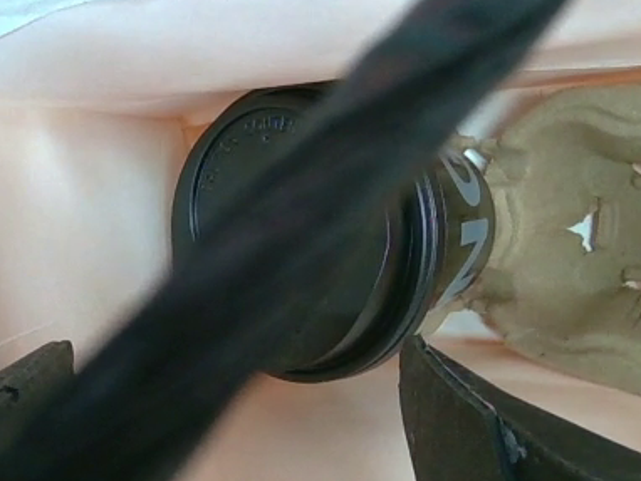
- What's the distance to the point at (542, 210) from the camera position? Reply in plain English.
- In camera coordinates, the point at (542, 210) has a depth of 11.1 inches.
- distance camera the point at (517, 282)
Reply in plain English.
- The point at (517, 282) is at a depth of 11.2 inches.
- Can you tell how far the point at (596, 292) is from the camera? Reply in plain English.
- The camera is separated from the point at (596, 292) by 10.9 inches.
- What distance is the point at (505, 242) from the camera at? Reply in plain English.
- As far as I can tell, the point at (505, 242) is 11.2 inches from the camera.
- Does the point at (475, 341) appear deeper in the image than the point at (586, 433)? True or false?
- true
